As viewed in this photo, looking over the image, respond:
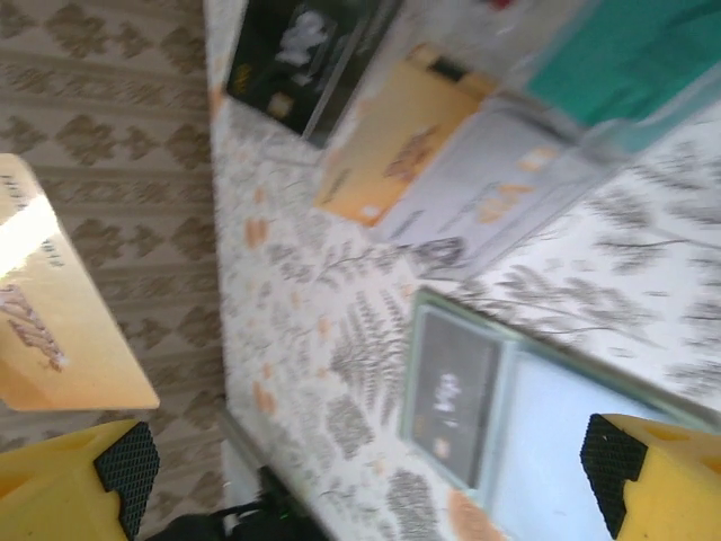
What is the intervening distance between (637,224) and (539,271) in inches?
1.83

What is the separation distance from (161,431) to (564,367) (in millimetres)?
674

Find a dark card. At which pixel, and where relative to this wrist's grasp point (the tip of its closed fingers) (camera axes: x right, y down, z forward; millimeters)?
(448, 395), offset (46, 34, 151)

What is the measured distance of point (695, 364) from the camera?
150 mm

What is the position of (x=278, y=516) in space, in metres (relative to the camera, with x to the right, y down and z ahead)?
(-0.089, 0.257, 0.456)

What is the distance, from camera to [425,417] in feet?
0.863

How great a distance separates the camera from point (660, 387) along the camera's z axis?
160 millimetres

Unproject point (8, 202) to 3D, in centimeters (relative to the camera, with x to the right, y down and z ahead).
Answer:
(-8.2, -1.6, 10.0)

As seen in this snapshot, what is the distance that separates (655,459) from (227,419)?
2.184ft

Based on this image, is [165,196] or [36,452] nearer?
[36,452]

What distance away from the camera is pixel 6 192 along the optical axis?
99mm

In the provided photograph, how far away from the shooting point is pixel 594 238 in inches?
6.94

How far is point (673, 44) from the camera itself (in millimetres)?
125

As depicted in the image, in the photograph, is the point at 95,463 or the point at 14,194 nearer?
the point at 95,463

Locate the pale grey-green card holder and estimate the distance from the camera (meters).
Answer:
(563, 417), 0.184 meters

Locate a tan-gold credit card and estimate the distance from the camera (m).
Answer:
[56,316], 0.120 m

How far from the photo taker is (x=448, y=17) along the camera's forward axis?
0.147 meters

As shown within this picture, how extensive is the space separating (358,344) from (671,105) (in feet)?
0.810

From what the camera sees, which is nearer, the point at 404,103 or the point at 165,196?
the point at 404,103

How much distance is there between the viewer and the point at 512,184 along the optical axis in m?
0.178
